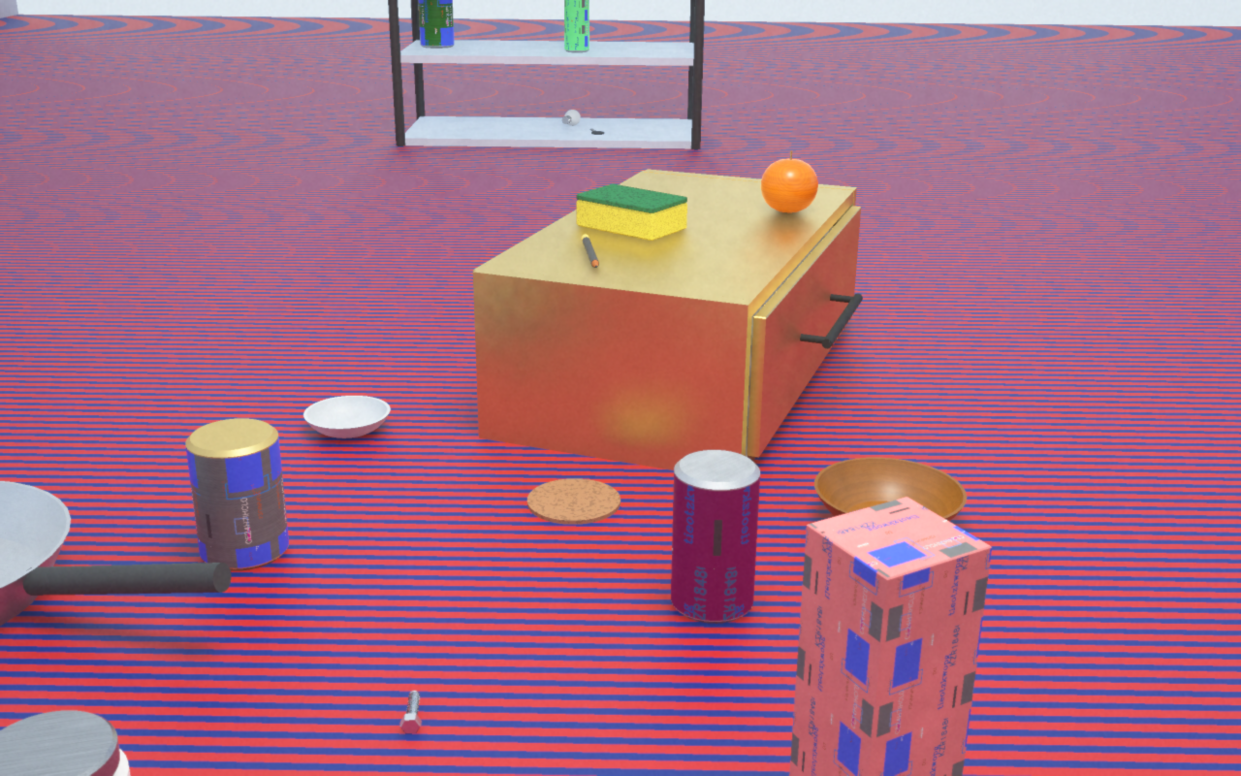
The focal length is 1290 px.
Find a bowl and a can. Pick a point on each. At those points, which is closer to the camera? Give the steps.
Bowl: at (347, 415), depth: about 136.8 cm
Can: at (715, 535), depth: about 97.1 cm
Compare the depths: 97.1 < 136.8
Answer: can
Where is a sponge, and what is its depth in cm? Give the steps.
Position in the image: (632, 211)
Opposite edges: (576, 202), (686, 221)
Span in pixels = sqrt((686 - 576)^2 + (221 - 202)^2) = 112 px
Physical span: about 12.3 cm
Distance = focal length * physical span / span in pixels = 1290 * 12.3 / 112 = 141.7 cm
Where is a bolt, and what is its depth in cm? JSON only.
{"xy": [411, 714], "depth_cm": 87.2}
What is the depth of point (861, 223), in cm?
216.2
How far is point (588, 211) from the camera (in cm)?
141.5
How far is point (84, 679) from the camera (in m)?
0.928
